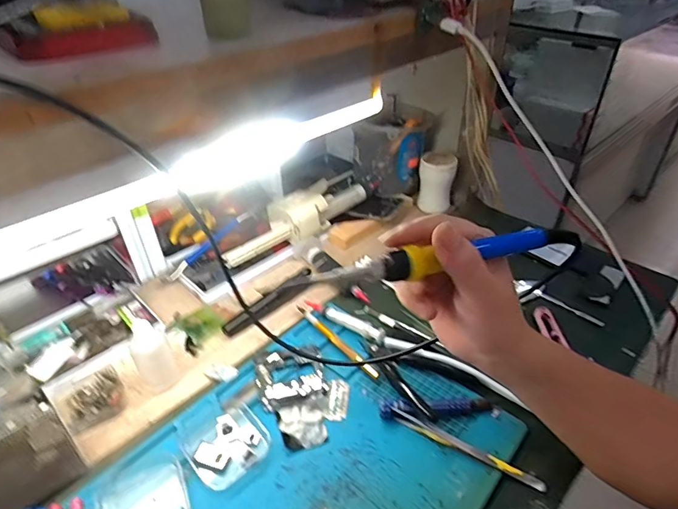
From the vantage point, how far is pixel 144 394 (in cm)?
45.0

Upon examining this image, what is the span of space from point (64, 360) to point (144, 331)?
0.126m

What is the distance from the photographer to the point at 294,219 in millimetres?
587

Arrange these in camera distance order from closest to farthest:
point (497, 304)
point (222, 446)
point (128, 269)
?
1. point (497, 304)
2. point (222, 446)
3. point (128, 269)

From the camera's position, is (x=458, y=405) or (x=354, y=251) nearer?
(x=458, y=405)

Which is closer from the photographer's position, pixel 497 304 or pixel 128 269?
pixel 497 304

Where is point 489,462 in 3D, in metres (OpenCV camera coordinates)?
(0.126, 0.173, 0.372)

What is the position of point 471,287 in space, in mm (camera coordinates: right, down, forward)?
(80, 20, 270)

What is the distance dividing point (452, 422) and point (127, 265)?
436 mm

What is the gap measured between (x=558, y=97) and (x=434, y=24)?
1065 mm

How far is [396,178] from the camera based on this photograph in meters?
0.693

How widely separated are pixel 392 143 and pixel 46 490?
0.549 metres

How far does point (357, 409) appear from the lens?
1.392ft

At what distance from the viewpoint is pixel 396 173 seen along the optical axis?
0.687 m

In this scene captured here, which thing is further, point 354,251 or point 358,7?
point 354,251

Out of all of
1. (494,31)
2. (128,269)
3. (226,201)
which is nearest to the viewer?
(494,31)

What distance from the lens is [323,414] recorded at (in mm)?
419

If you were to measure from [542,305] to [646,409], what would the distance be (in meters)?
0.196

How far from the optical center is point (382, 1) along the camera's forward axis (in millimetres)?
433

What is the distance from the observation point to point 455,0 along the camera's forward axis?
44.5 centimetres

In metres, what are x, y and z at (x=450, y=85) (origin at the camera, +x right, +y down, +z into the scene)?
(0.171, -0.258, 0.678)

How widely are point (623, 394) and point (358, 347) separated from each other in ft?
0.784

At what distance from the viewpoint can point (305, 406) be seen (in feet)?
1.397
